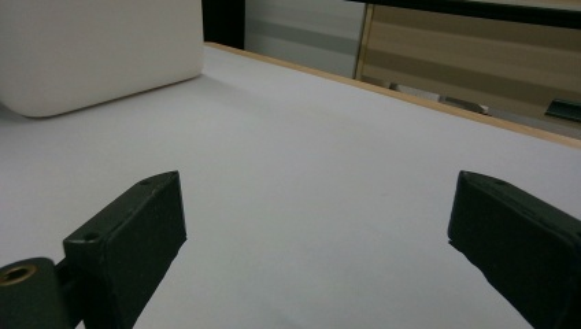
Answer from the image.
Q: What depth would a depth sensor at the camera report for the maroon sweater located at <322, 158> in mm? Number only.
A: Maroon sweater not visible.
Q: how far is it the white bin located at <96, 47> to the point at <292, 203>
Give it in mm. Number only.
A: 274
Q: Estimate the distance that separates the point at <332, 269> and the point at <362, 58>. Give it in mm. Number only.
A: 1478
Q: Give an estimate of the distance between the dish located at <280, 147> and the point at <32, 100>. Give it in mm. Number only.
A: No dish in this image.
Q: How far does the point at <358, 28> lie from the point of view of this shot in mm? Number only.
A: 1400
